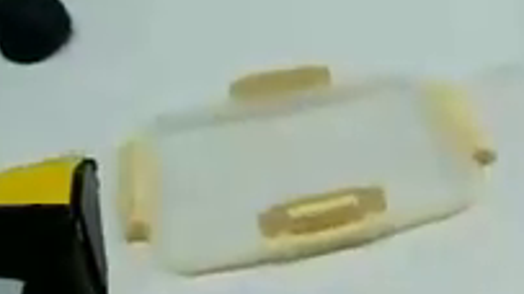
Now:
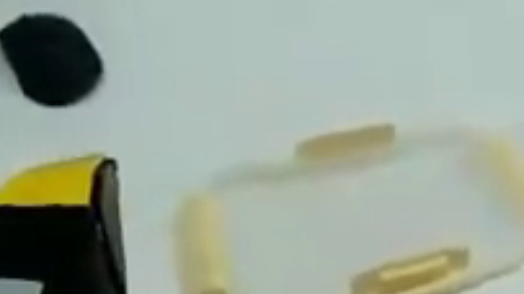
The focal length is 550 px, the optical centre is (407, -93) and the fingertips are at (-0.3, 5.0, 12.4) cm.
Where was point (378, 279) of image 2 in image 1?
[287, 216]
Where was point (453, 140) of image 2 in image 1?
[392, 84]
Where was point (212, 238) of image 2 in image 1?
[142, 176]
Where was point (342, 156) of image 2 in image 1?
[276, 98]
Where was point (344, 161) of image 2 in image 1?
[278, 103]
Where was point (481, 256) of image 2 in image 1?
[400, 198]
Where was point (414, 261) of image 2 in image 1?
[320, 199]
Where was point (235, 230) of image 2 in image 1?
[166, 170]
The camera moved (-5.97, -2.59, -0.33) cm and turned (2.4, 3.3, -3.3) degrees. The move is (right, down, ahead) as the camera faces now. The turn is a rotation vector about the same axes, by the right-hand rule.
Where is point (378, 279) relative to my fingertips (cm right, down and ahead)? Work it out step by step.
Same point in image 1: (287, 216)
Lens distortion: too large to triangulate
Estimated depth ≈ 20.5 cm
Right of the camera ≈ -1.3 cm
Down from the camera ≈ 16.7 cm
From the fingertips = (right, down, depth) - fingertips = (-1.3, 16.7, 20.5) - (-0.3, 5.0, 12.4) = (-1.0, 11.7, 8.1) cm
Would the fingertips close on that exact spot? no
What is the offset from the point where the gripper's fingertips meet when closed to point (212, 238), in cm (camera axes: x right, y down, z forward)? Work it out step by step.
Same point in image 1: (142, 176)
Lens distortion: too large to triangulate
Estimated depth ≈ 23.9 cm
Right of the camera ≈ -10.3 cm
Down from the camera ≈ 17.5 cm
From the fingertips = (right, down, depth) - fingertips = (-10.3, 17.5, 23.9) - (-0.3, 5.0, 12.4) = (-10.0, 12.5, 11.5) cm
Would the fingertips close on that exact spot? no
